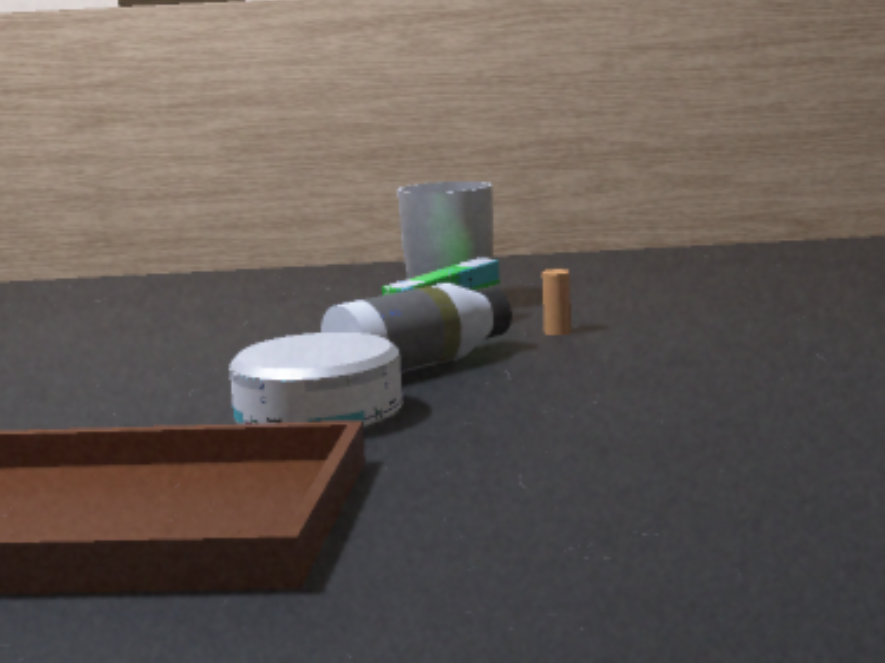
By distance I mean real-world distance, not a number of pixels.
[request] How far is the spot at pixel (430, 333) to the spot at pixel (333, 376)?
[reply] Approximately 12cm.
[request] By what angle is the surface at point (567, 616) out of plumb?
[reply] Approximately 90 degrees.
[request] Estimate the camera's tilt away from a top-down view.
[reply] Approximately 77 degrees.
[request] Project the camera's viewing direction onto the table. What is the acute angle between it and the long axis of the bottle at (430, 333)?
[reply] Approximately 52 degrees.
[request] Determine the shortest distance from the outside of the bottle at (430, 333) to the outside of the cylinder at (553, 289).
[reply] Approximately 4cm.
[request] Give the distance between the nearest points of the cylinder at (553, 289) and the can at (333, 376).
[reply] Approximately 16cm.
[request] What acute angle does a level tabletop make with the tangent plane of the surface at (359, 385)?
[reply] Approximately 89 degrees.
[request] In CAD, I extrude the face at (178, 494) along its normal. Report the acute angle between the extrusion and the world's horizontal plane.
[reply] Approximately 90 degrees.
